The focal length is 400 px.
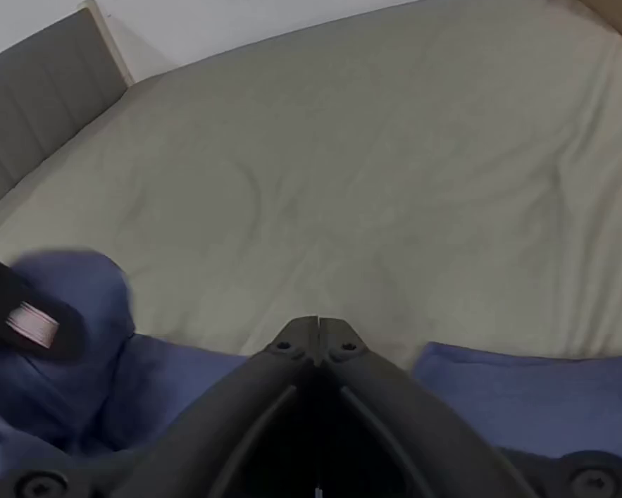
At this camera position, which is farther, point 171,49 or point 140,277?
point 171,49

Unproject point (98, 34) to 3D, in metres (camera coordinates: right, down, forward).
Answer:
(-0.809, -0.757, 1.202)

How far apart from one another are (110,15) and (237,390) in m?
1.611

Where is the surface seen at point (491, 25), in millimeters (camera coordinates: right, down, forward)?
(363, -422, 649)

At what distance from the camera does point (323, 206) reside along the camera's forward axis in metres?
0.426

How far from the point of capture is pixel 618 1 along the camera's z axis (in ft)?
1.494

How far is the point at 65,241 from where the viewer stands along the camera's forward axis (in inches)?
22.57

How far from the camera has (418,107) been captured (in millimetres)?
511

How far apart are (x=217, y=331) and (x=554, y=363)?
264 millimetres

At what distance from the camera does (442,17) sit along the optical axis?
0.769 meters

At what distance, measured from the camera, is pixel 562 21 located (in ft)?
1.867

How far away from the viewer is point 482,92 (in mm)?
483

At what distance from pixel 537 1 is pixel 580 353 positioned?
2.706ft

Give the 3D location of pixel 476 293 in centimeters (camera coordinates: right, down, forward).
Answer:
(12.4, 3.8, 28.9)

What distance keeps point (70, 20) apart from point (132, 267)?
118.8 centimetres

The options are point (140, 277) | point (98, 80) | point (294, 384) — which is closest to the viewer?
point (294, 384)

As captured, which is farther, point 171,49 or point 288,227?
point 171,49

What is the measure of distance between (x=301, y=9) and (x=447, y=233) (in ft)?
3.365

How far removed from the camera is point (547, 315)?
0.830 feet

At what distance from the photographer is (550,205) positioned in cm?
31.3

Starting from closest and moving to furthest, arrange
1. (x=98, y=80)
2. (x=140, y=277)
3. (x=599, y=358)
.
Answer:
(x=599, y=358), (x=140, y=277), (x=98, y=80)

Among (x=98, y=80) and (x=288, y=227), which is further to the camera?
(x=98, y=80)
